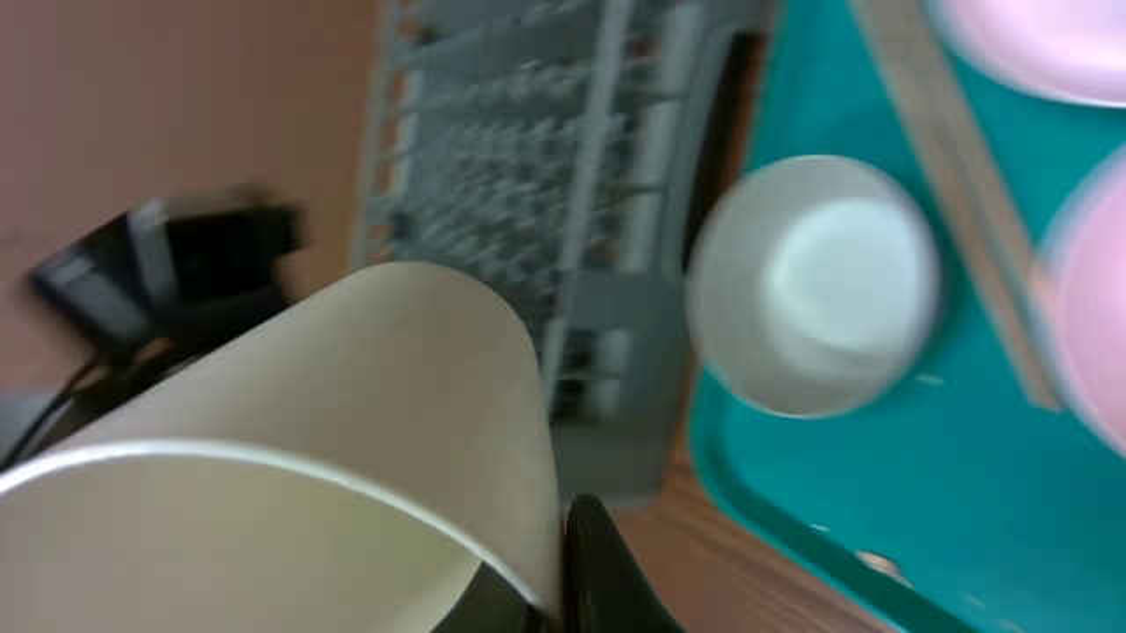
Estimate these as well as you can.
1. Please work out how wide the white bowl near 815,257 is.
My estimate is 11.5 cm.
